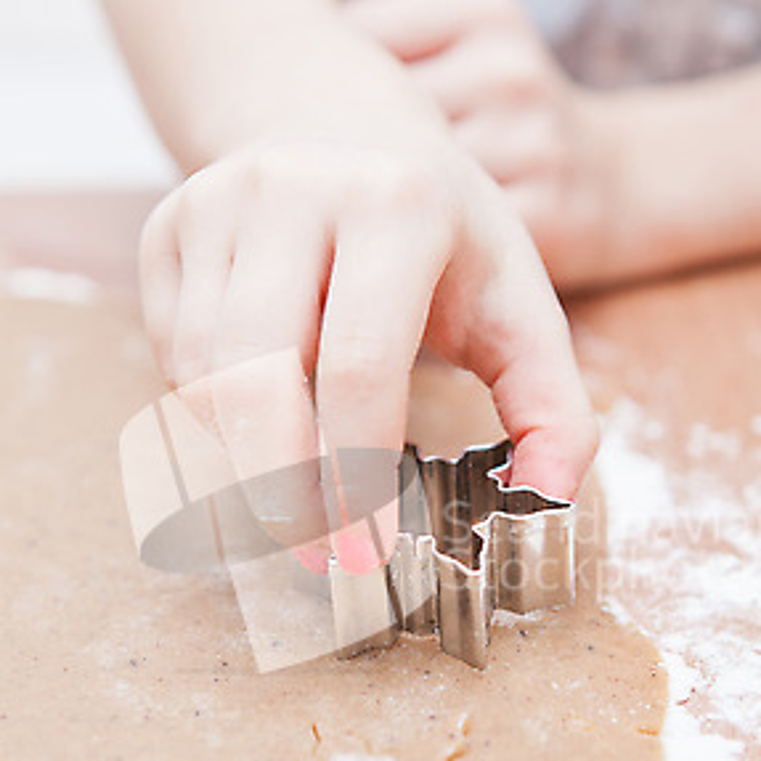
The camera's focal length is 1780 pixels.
**The metal cookie cutter at x=460, y=558 width?
(A) 3 centimetres
(B) 5 centimetres**
B

